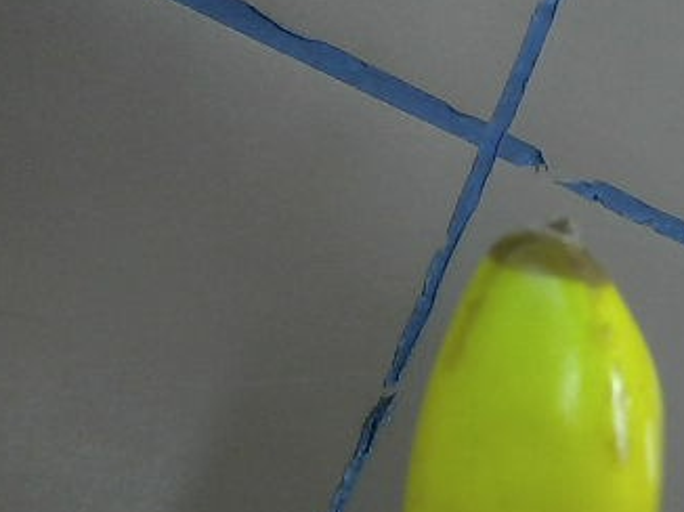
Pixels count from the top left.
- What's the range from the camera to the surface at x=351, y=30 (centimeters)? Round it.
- 34 cm.
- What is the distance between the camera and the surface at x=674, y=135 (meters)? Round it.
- 0.42 m.
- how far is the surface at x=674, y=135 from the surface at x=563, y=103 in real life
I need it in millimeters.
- 67 mm.
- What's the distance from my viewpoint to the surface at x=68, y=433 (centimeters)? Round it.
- 33 cm.
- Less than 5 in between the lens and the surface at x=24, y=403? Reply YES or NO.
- NO.
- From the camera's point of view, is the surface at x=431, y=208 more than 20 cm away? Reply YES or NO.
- YES.
